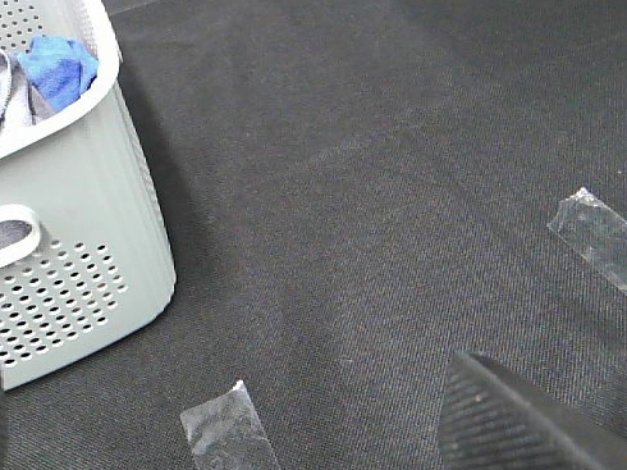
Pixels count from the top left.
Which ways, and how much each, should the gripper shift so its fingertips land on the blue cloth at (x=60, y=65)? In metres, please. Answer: 0.127 m left, then 0.016 m up, then 0.431 m forward
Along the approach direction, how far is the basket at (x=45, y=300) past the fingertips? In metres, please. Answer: 0.232 m
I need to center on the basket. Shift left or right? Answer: left
